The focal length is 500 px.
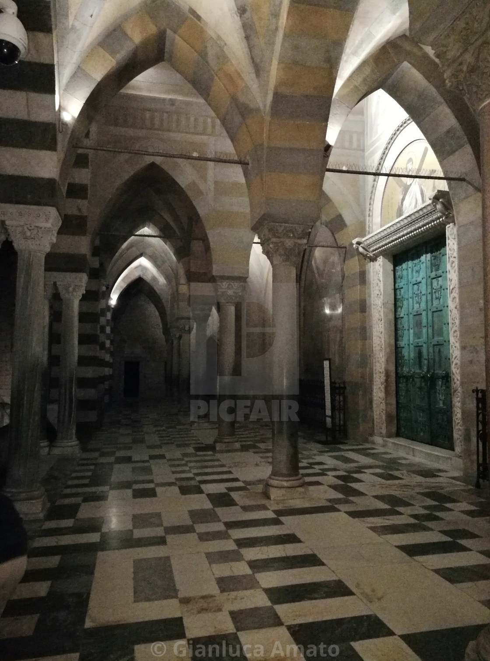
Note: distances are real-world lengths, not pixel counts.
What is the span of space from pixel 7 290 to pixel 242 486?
23.8ft

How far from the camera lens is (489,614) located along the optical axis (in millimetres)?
2889

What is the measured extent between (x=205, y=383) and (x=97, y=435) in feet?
23.7

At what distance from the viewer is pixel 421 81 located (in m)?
7.33

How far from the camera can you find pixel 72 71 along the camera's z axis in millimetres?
5410

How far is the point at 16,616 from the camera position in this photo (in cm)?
288

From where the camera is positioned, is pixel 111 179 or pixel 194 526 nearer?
pixel 194 526

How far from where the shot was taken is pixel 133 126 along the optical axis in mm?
9680

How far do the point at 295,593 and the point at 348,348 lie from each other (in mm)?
7375

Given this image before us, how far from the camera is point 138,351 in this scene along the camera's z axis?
26.8 metres

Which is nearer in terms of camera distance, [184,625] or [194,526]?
[184,625]

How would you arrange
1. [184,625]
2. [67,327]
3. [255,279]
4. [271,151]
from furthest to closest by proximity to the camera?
[255,279] > [67,327] > [271,151] > [184,625]

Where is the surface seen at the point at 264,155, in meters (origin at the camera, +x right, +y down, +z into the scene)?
(0.22, -1.96, 5.57)

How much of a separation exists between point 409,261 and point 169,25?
5.45 meters

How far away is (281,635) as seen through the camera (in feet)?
8.84

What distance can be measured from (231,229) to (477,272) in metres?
4.81

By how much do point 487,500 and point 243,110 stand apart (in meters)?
5.21

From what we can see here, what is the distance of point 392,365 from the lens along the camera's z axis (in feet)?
30.5

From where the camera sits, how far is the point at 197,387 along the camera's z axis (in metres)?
15.2

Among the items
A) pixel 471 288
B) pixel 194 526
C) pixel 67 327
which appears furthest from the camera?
pixel 67 327

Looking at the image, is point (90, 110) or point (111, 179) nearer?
point (90, 110)

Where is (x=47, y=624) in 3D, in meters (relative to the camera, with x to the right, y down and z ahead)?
(-1.12, 1.65, 2.81)

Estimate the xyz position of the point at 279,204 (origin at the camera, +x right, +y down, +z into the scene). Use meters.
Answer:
(0.39, -1.42, 5.63)
